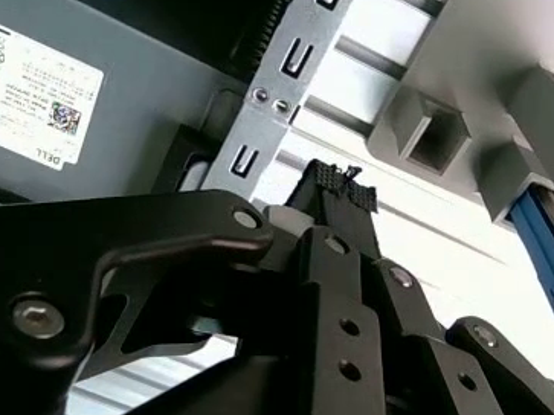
What's the depth to the spot at x=533, y=402?

10.2 centimeters

What's the depth to the spot at x=89, y=366?

9.0 centimeters

What's the depth to the spot at x=423, y=228?

40.2 centimeters

